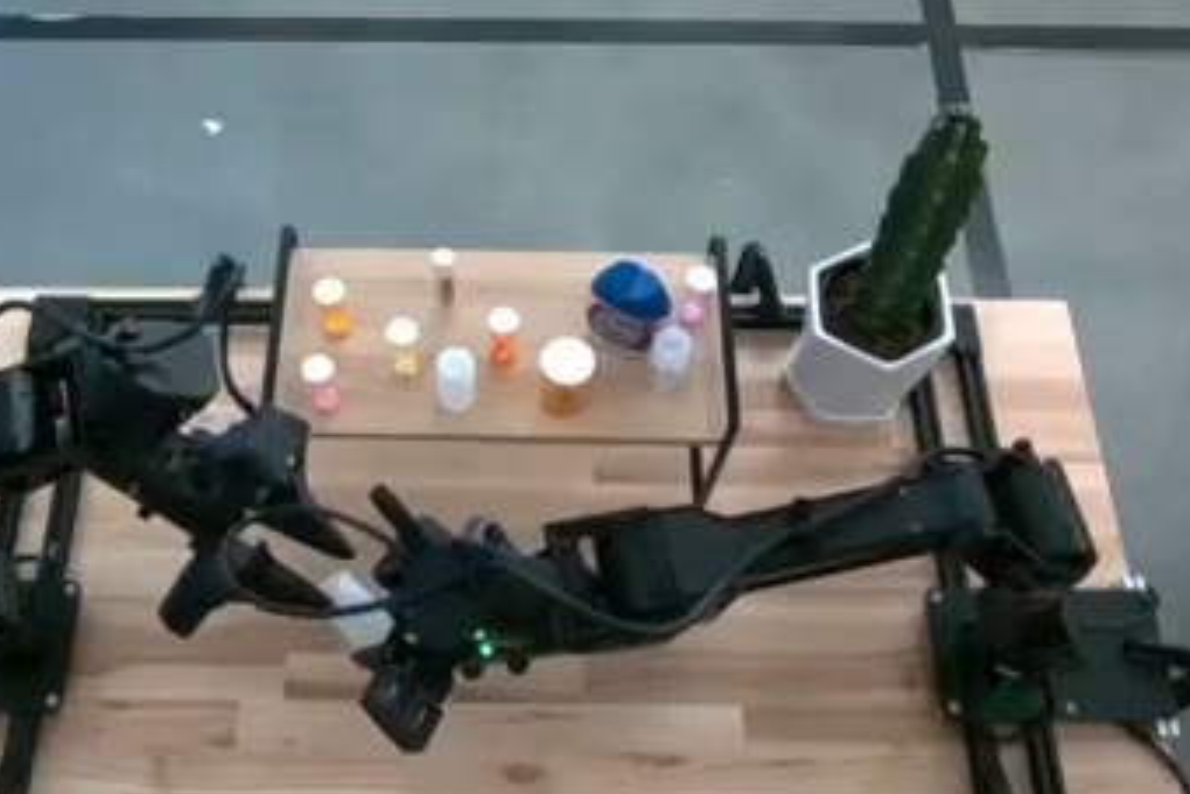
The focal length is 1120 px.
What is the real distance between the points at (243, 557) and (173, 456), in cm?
8.3
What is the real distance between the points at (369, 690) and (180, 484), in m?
0.189
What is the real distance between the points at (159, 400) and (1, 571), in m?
0.336
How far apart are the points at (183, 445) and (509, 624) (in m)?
0.267
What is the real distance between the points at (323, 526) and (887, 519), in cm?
38.9
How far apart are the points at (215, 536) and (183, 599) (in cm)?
6.5
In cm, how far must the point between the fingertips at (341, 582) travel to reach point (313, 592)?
3.6
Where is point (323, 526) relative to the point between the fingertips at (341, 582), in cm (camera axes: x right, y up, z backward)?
-1.3, 4.0, -0.6
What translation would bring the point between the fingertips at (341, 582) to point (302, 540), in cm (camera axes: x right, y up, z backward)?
-3.1, 3.0, -1.9
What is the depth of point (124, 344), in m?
0.680
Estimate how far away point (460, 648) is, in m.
0.740
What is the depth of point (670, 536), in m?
0.658
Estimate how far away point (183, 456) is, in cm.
75.1
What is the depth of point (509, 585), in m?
0.632
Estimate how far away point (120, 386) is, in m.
0.689
